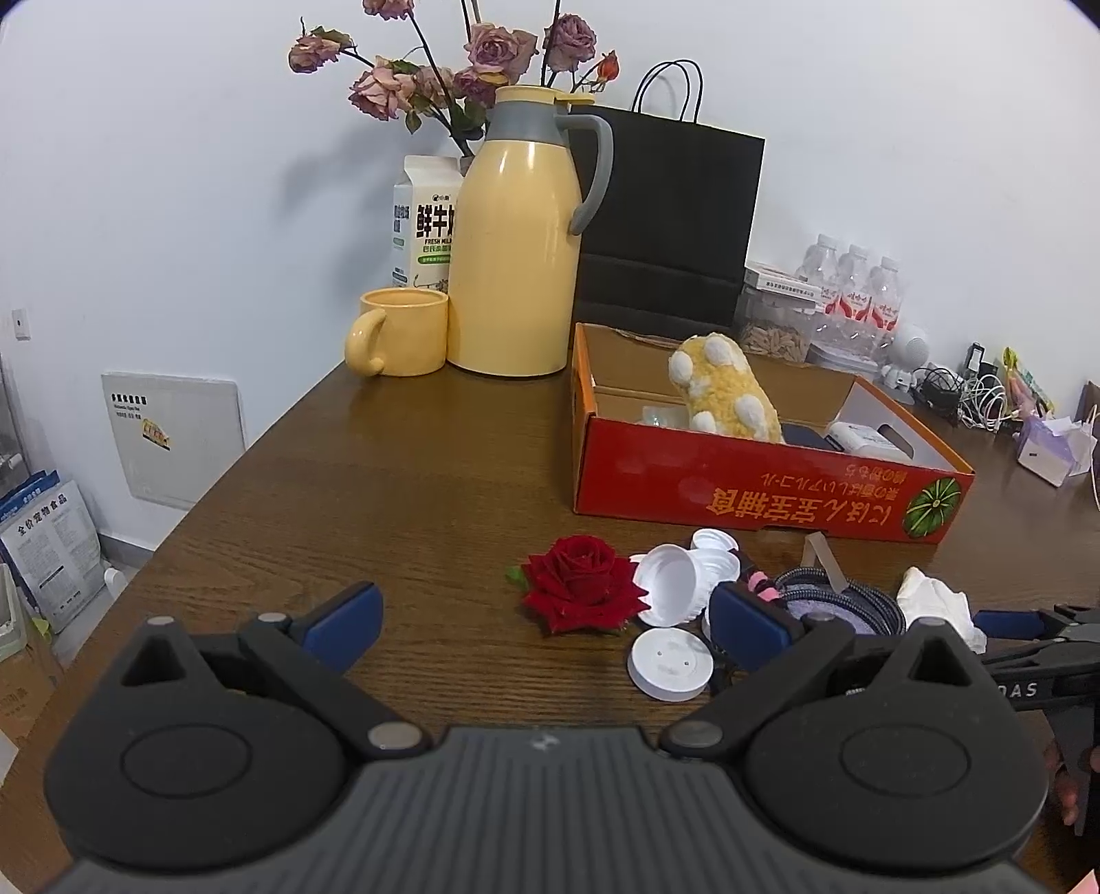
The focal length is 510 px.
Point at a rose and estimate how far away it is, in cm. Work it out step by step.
Pixel: (581, 582)
Endpoints: (528, 588), (632, 579)
Apparent size = √((632 − 528)² + (588 − 579)²) = 104 px
True size ≈ 5.1 cm
Depth = focal length × true size / apparent size = 510 × 5.1 / 104 = 25.0 cm
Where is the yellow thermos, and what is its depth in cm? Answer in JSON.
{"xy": [516, 241], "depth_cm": 47.4}
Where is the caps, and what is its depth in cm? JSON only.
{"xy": [671, 619], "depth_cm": 24.3}
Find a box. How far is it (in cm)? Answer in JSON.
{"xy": [757, 481], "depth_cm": 31.4}
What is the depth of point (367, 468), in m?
0.36
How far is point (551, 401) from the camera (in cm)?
49.9
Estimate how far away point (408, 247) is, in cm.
55.1
